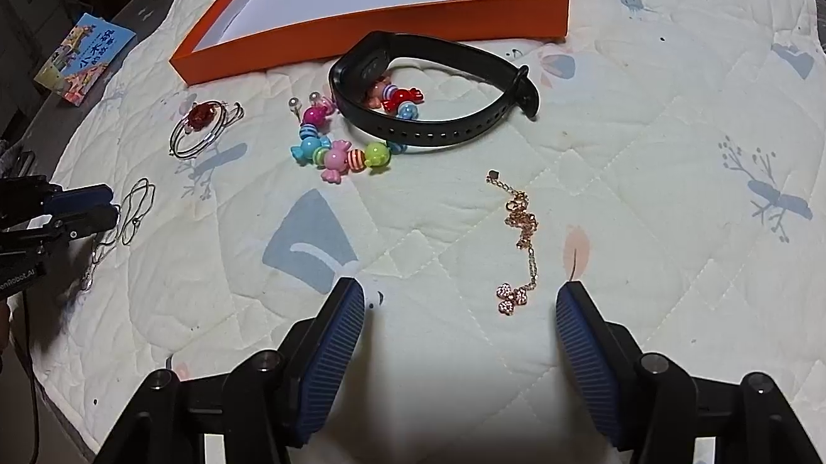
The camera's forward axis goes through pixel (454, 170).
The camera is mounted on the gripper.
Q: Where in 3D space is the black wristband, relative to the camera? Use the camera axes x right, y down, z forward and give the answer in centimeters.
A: (-4.5, -6.1, 18.3)
